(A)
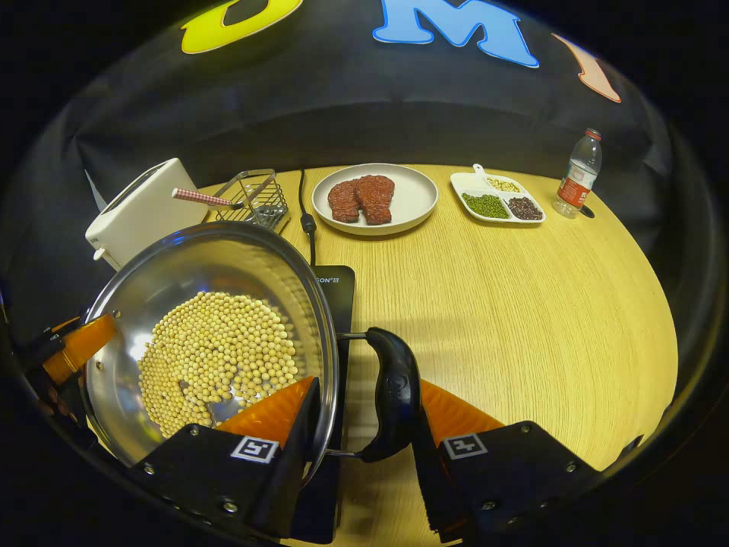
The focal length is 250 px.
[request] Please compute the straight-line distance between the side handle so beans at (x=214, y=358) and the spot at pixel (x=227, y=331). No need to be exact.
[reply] Around 31 mm, point to point.
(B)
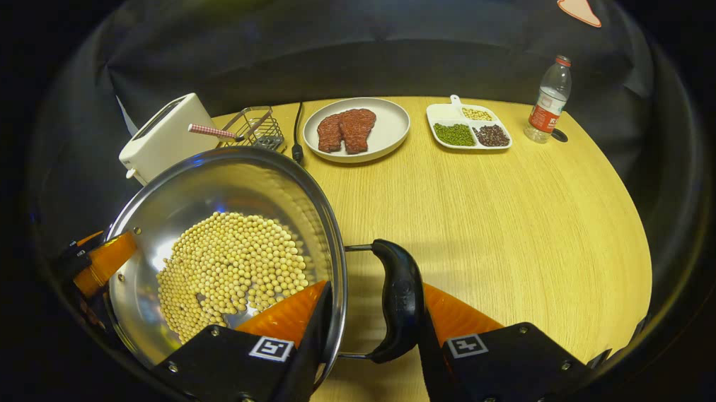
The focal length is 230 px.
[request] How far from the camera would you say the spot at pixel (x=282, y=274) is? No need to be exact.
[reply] 181 mm.
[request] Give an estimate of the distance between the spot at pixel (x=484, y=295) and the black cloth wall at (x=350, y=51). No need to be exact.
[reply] I'd say 563 mm.
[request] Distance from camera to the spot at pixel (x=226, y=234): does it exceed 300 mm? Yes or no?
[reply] no
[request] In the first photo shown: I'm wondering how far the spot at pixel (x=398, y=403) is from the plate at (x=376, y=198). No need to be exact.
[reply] Approximately 338 mm.
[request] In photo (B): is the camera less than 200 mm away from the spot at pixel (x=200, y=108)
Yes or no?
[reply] no
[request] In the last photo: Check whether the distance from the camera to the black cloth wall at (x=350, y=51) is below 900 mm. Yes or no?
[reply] yes
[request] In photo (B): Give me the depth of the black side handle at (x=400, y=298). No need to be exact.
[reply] That's 102 mm.
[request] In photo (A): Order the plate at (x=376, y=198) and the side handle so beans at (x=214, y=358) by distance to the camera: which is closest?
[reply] The side handle so beans are in front.
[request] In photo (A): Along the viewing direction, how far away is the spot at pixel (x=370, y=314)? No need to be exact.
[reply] Its depth is about 271 mm.
